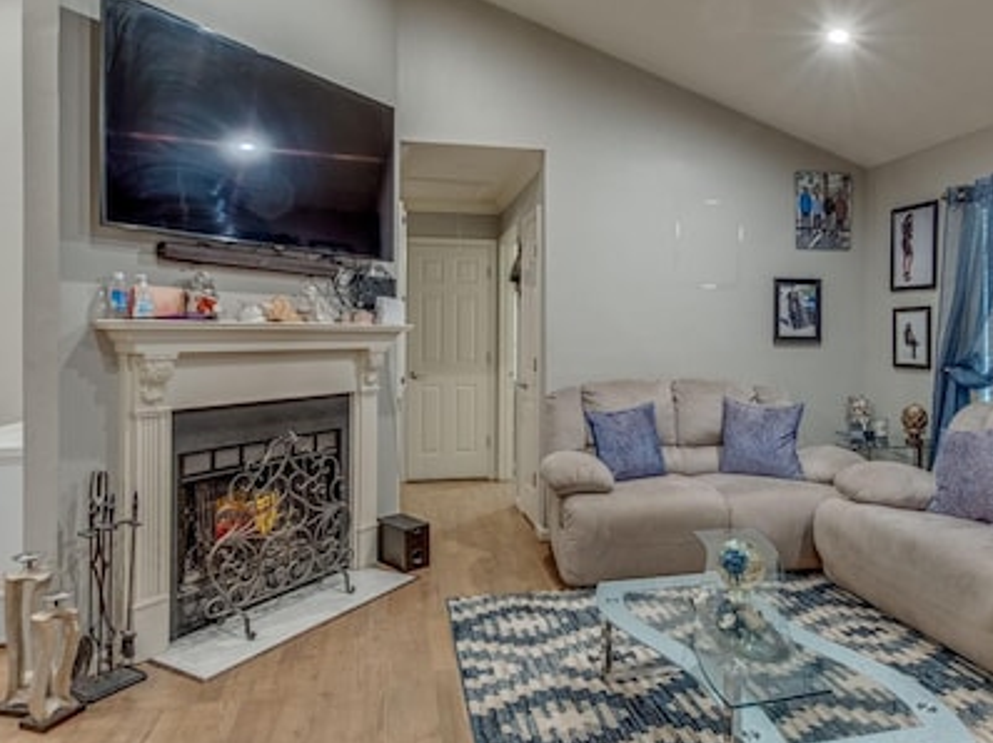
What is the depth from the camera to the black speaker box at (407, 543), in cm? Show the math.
Opposite edges: (403, 513), (403, 572)
True size across the view ~ 30.8 cm
Apparent size = 572 - 513 = 59 px
Focal length ~ 690 px
Depth = focal length * true size / apparent size = 690 * 30.8 / 59 = 360.2 cm
